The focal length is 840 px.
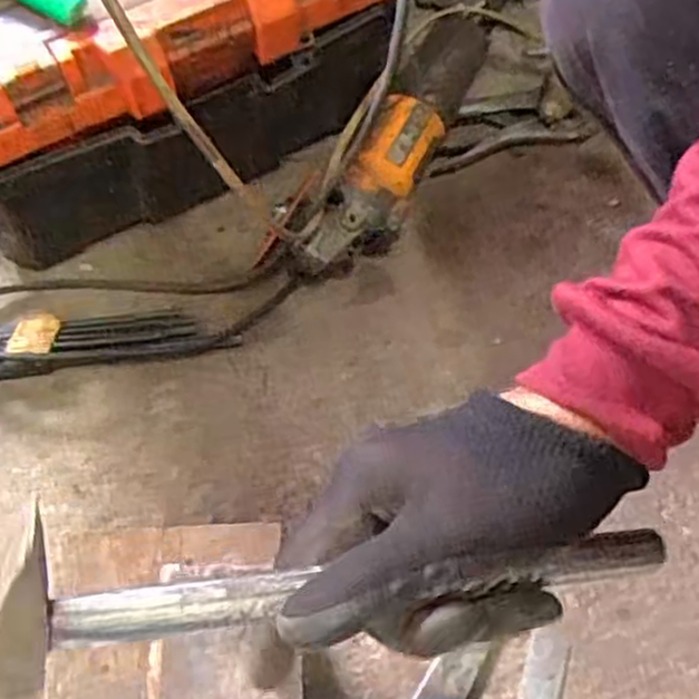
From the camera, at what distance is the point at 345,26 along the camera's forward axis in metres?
0.607

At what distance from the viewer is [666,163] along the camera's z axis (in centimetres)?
39.3

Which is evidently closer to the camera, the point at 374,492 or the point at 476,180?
the point at 374,492

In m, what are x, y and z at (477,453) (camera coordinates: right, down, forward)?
(0.047, 0.038, 0.314)

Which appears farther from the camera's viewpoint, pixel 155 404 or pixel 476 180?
pixel 476 180

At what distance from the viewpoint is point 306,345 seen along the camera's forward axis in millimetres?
679

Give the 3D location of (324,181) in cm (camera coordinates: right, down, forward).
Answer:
(-1.9, -13.0, 64.8)

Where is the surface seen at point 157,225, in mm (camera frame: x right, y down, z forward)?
(-162, -105, 708)

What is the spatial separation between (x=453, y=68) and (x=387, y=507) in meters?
0.506

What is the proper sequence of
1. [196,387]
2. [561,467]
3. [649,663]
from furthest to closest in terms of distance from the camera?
[196,387] → [649,663] → [561,467]

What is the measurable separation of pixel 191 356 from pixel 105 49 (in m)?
0.240

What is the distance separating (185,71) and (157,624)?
1.279 feet

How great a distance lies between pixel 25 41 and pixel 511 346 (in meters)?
0.422

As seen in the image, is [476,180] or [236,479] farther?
[476,180]

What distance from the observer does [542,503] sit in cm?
30.0

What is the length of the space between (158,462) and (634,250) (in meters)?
0.422

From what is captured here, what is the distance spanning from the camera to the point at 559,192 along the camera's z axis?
29.79 inches

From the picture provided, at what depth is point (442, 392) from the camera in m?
0.673

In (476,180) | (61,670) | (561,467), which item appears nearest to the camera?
(561,467)

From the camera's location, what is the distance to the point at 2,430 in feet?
2.085

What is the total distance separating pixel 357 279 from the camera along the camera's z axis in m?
0.707

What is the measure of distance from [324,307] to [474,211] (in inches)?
6.50

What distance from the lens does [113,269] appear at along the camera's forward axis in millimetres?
695
